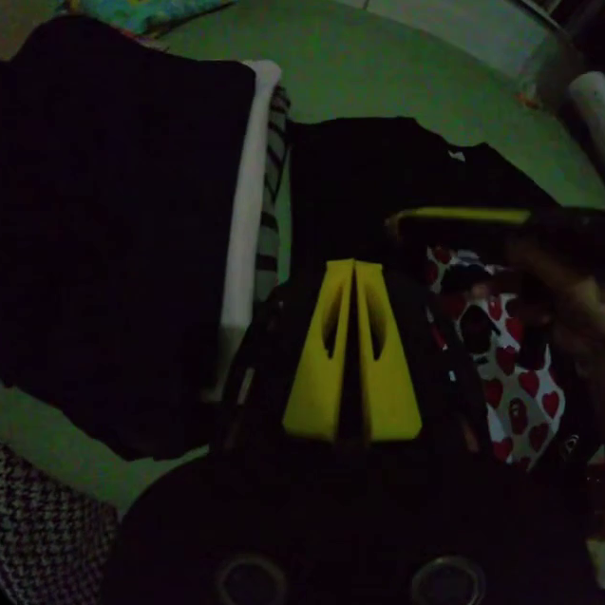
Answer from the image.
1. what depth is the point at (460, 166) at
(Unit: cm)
49.2 cm.
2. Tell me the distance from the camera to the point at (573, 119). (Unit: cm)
90.0 cm.
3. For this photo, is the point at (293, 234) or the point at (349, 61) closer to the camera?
The point at (293, 234).
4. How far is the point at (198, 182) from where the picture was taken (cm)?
23.8 cm.
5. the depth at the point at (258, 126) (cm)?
28.7 cm.
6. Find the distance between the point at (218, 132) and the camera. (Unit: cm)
25.8 cm.
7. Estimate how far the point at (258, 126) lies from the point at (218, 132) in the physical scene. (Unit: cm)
5.6 cm.
